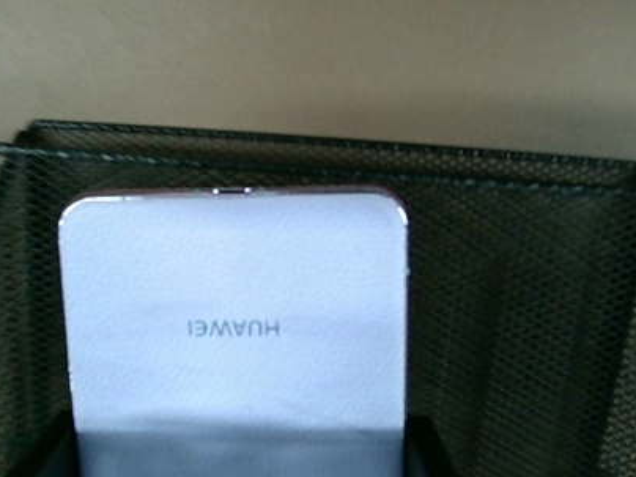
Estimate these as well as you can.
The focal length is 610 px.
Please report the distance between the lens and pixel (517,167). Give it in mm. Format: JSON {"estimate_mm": 235}
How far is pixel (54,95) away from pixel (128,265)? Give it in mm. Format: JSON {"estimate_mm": 125}
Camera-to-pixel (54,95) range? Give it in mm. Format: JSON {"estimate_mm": 224}
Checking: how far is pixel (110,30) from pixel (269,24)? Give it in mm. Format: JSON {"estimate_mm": 59}
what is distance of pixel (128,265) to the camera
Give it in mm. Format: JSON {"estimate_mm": 131}
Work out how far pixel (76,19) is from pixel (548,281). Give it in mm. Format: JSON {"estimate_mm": 208}
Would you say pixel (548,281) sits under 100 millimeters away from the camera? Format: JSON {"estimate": false}
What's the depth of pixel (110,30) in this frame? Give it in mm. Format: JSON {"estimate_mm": 219}
